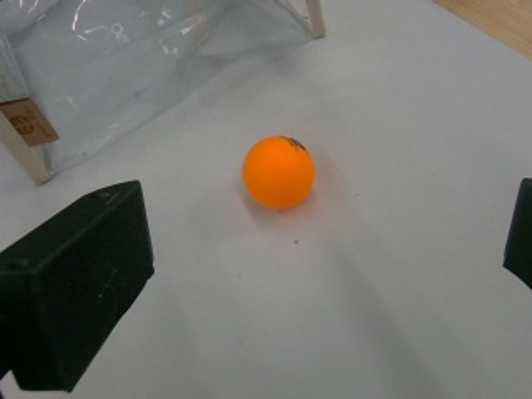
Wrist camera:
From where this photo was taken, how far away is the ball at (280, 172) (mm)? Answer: 186
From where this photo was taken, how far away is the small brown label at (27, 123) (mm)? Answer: 211
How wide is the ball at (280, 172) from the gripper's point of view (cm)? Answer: 3.8
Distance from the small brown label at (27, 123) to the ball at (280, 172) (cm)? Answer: 15.5
